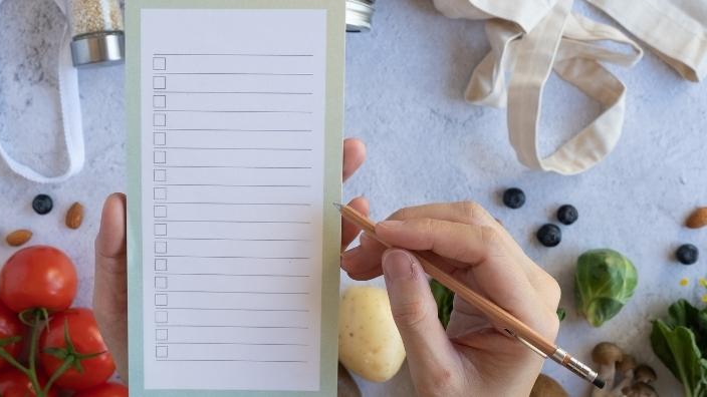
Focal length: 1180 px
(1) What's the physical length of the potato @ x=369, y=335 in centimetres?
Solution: 6.4cm
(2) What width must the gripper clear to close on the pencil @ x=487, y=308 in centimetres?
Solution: 0.7cm
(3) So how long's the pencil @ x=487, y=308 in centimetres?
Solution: 16.2cm
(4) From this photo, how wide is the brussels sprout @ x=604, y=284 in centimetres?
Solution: 3.9cm
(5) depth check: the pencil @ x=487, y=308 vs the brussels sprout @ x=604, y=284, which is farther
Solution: the brussels sprout
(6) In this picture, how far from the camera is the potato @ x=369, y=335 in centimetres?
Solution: 78.4cm
